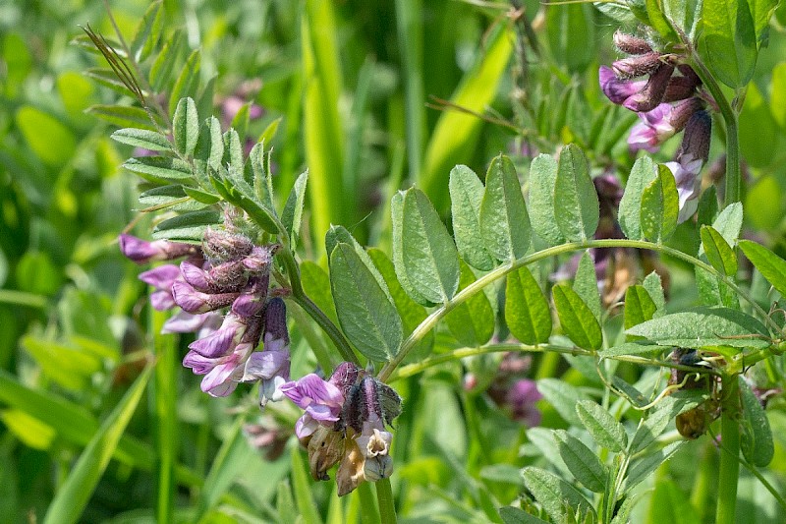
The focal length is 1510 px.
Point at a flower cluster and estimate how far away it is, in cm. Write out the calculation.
Position in the image: (662, 110)
Edge pixels: (623, 33), (698, 204)
Span in the image = sqrt((698 - 623)^2 + (204 - 33)^2) = 187 px
Actual span ≈ 3.1 cm
Depth = focal length * actual span / span in the image = 1510 * 3.1 / 187 = 25.0 cm
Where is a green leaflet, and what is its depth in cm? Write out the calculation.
Position in the image: (703, 328)
Edge pixels: (627, 329), (766, 330)
Span in the image = sqrt((766 - 627)^2 + (330 - 329)^2) = 139 px
Actual span ≈ 2.1 cm
Depth = focal length * actual span / span in the image = 1510 * 2.1 / 139 = 22.8 cm
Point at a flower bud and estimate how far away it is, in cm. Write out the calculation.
Position in the image: (153, 249)
Edge pixels: (120, 247), (196, 252)
Span in the image = sqrt((196 - 120)^2 + (252 - 247)^2) = 76 px
Actual span ≈ 1.4 cm
Depth = focal length * actual span / span in the image = 1510 * 1.4 / 76 = 27.8 cm
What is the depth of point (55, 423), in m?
0.36
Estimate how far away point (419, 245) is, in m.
0.25
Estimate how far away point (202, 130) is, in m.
0.25
